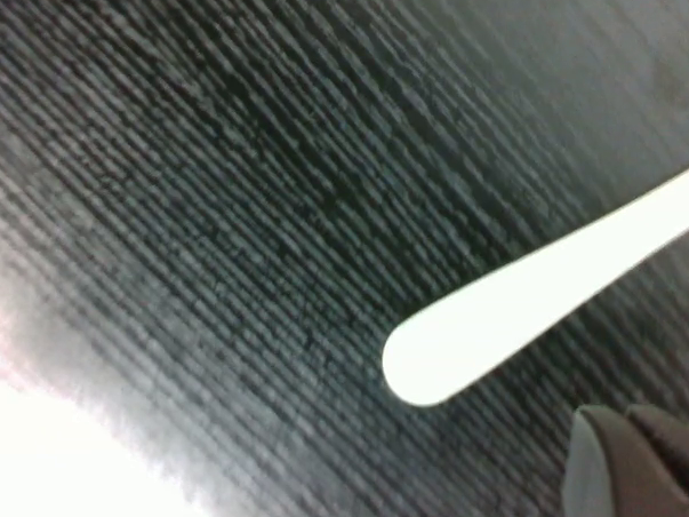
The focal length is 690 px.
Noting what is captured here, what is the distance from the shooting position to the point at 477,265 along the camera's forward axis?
0.19 metres

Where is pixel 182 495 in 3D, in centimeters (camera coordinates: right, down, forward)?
(-4.5, 6.6, 19.4)

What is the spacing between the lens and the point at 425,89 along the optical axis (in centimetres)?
18.4

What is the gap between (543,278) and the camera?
0.19m

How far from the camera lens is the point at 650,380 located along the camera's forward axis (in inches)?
7.49

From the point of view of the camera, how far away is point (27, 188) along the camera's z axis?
187 mm

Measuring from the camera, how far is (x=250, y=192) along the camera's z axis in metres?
0.19

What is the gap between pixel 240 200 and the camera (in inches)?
7.36

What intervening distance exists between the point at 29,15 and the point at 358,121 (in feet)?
0.30

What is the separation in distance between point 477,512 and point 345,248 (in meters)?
0.08

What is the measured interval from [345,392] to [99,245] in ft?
0.26

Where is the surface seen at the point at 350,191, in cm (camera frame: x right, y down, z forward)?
(0.2, -1.8, 18.7)

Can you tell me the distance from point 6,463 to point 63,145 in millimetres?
89

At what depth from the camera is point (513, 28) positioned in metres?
0.18

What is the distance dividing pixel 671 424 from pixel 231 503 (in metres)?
0.13

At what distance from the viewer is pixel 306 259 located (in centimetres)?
18.8

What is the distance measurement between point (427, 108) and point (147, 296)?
0.09m

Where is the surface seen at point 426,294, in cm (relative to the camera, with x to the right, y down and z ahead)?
(2.2, 1.0, 18.9)
